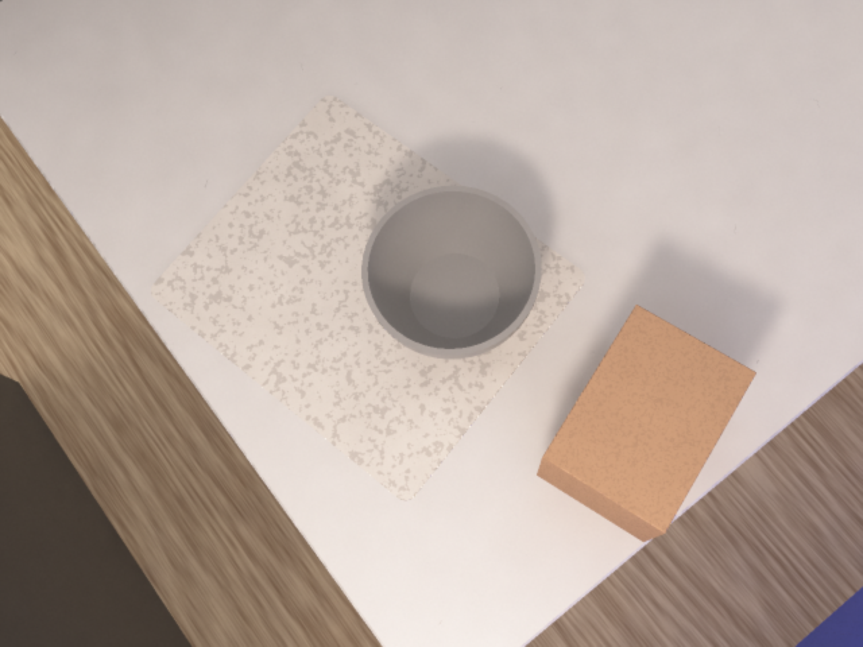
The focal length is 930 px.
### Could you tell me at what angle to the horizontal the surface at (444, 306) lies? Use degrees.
0

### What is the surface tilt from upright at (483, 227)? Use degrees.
25

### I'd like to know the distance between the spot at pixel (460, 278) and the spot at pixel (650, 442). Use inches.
9

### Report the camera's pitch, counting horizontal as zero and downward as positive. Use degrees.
73

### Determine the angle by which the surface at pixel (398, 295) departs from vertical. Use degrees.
35

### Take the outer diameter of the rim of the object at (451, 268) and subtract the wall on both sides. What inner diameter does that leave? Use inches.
5

